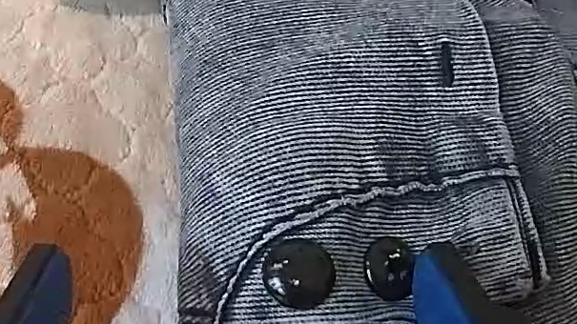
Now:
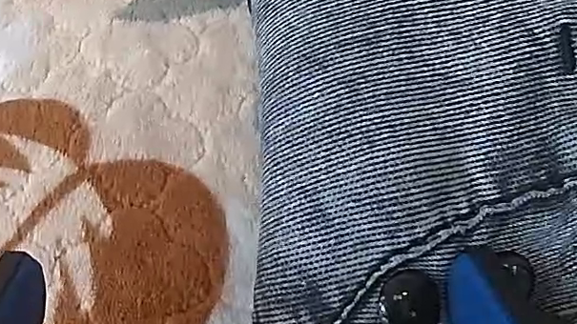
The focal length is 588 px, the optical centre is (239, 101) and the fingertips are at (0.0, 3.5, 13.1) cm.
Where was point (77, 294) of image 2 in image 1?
out of view
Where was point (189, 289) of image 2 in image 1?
[102, 281]
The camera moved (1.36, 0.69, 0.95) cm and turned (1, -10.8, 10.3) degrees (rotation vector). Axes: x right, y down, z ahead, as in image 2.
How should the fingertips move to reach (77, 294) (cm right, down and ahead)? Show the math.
Same point in image 1: out of view, so can't triangulate
Depth by eye: about 13.9 cm
Right of the camera: about -4.1 cm
Down from the camera: about 4.9 cm
From the fingertips = (right, down, depth) - fingertips = (-4.1, 4.9, 13.9) - (0.0, 3.5, 13.1) = (-4.1, 1.4, 0.8) cm
Between the fingers? maybe
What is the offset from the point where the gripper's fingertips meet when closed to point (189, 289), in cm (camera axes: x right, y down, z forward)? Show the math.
Same point in image 1: (102, 281)
Lens distortion: significant, but it mostly cancels in the depth
Corrected for the turn = (102, 281) rotated by (-1, 10.8, -10.3) degrees = (249, 300)
Parallax in x = 249 - 189 = 60 px
Pixels from centre = 249 - 239 = 10 px
Depth = (focal length * move right - pixels from centre * move ahead) / parallax = (588 * 1.36 - 10 * 0.95) / 60 = (799.68 - 9.5) / 60 = 790.18 / 60 = 13.2 cm
Right of the camera: about -1.2 cm
Down from the camera: about 4.4 cm
From the fingertips = (right, down, depth) - fingertips = (-1.2, 4.4, 13.2) - (0.0, 3.5, 13.1) = (-1.2, 0.9, 0.1) cm
Between the fingers? yes
